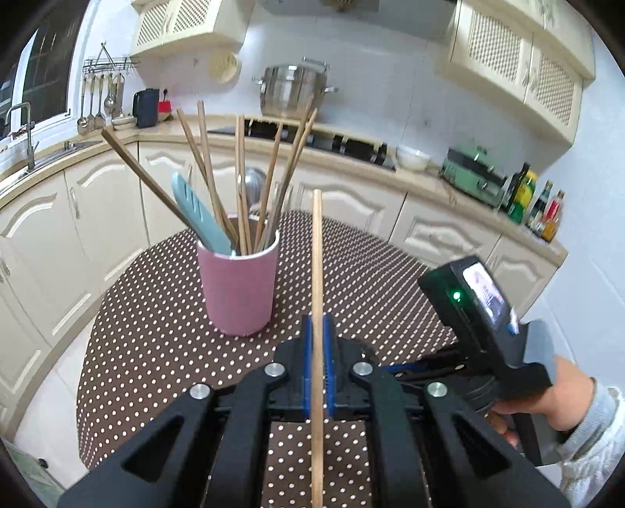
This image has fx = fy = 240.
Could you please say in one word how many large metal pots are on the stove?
One

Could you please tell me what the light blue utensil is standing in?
A pink cup

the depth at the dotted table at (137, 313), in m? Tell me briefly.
Its depth is about 0.238 metres.

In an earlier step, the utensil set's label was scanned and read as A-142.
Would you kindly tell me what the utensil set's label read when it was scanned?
A-142

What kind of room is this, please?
A kitchen

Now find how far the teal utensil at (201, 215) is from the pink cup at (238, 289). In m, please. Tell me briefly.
Approximately 0.078 metres.

